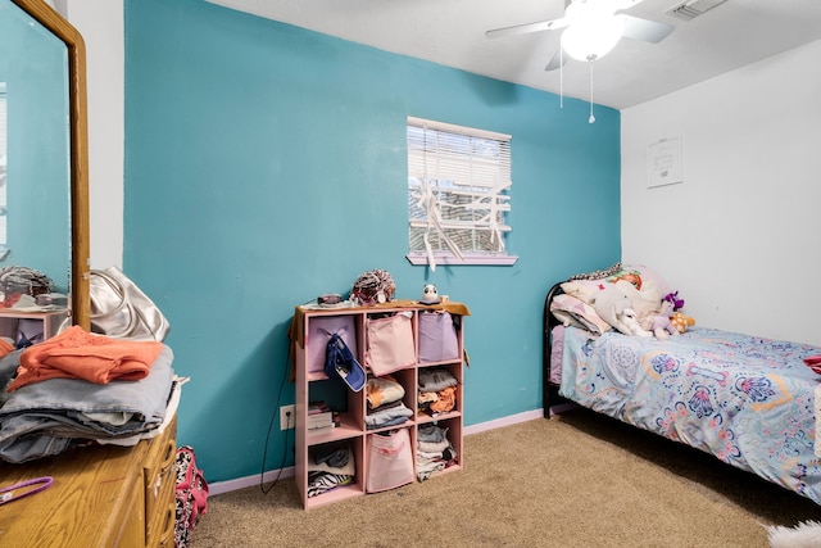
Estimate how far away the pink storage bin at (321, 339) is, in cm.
183.0
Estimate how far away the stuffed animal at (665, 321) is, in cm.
252.0
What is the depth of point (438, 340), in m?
2.033
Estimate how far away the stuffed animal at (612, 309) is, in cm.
250.0
